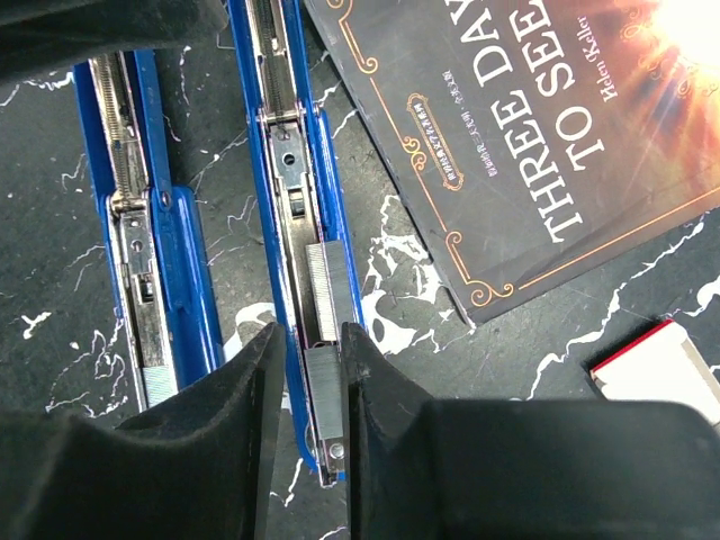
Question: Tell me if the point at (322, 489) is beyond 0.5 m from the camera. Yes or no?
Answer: No.

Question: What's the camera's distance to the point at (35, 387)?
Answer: The camera's distance to the point at (35, 387) comes out to 0.203 m.

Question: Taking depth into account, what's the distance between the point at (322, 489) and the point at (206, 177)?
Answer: The real-world distance between the point at (322, 489) and the point at (206, 177) is approximately 0.143 m.

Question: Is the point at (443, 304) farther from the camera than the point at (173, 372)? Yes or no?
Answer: Yes.

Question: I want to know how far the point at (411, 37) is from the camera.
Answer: The camera's distance to the point at (411, 37) comes out to 0.178 m.

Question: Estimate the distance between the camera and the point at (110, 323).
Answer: Measured from the camera, the point at (110, 323) is 0.201 m away.

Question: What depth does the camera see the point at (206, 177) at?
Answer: From where the picture was taken, the point at (206, 177) is about 0.196 m away.

